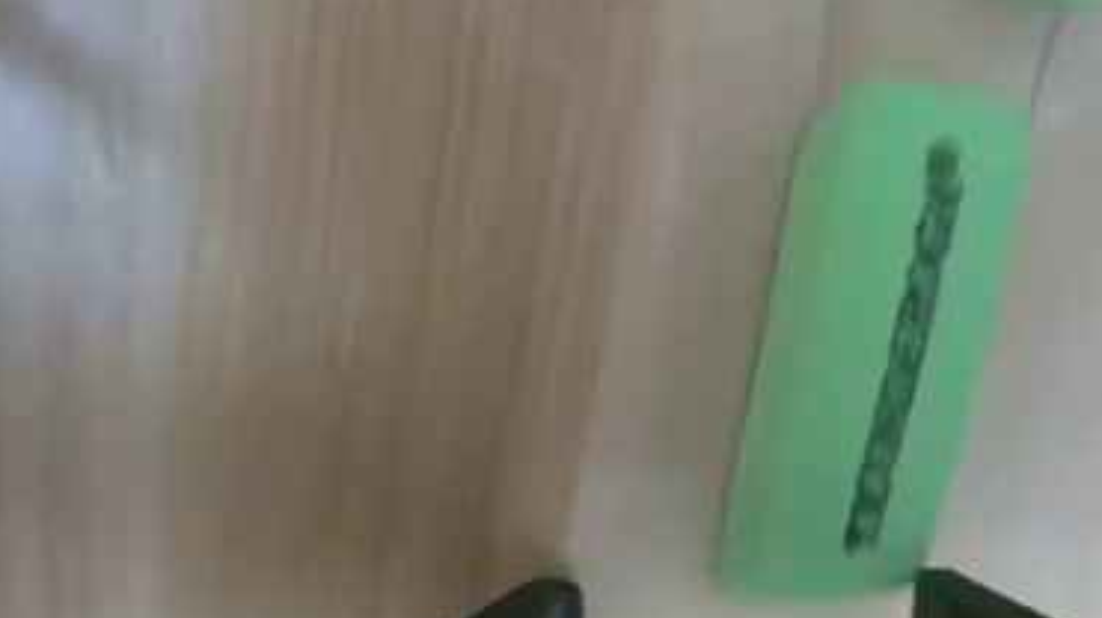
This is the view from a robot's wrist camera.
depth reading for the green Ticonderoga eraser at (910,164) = 9.4 cm
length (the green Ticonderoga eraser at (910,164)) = 5.4 cm
